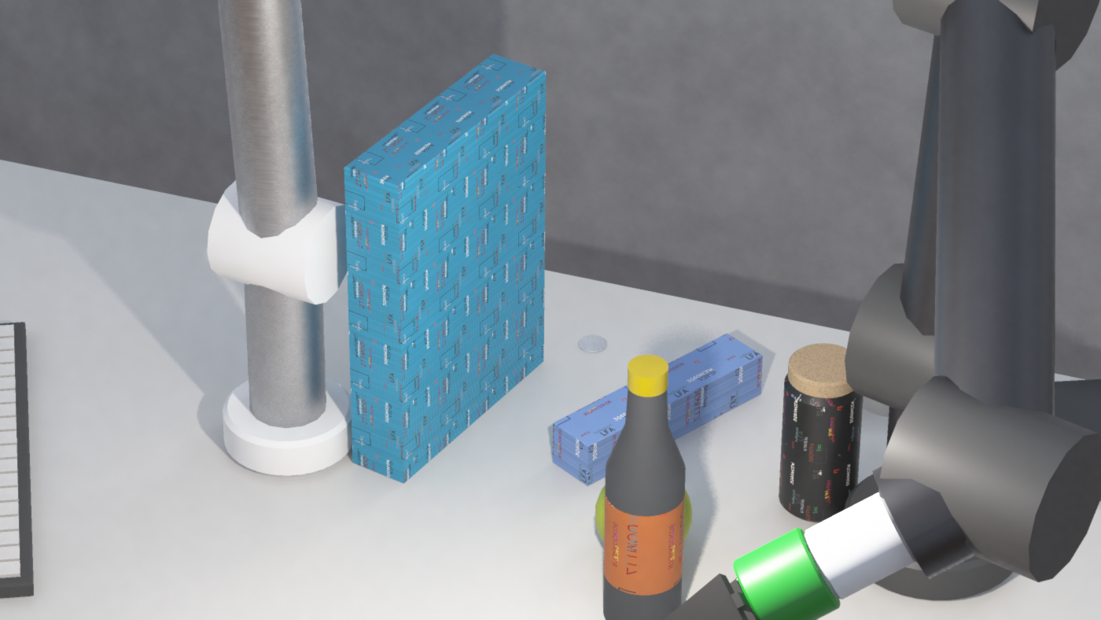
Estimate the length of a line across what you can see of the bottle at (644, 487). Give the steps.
True span ≈ 5.9 cm
Opposite edges: (605, 486), (684, 488)
Span in pixels = √((684 - 605)² + (488 - 486)²) = 79 px
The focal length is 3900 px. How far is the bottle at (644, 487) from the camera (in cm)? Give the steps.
Depth = focal length · true span / span in pixels = 3900 · 5.9 / 79 = 291.3 cm
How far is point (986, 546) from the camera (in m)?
2.60
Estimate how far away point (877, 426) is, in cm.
320.1
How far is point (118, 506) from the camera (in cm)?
310.7
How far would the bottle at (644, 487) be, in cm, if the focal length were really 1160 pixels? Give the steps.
Depth = focal length · true span / span in pixels = 1160 · 5.9 / 79 = 86.6 cm
